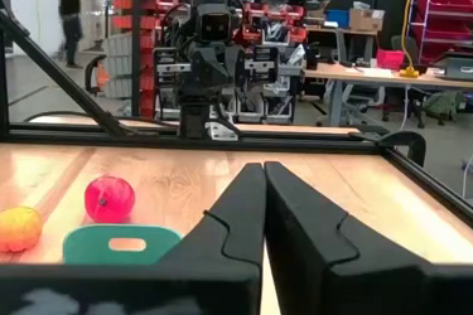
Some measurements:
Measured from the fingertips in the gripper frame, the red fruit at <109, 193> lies 142 millimeters left, 204 millimeters down and 314 millimeters forward.
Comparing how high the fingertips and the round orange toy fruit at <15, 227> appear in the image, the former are higher.
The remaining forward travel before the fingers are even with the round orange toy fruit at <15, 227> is 252 millimeters.
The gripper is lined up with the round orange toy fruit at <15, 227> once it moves 224 millimeters left and 206 millimeters down.
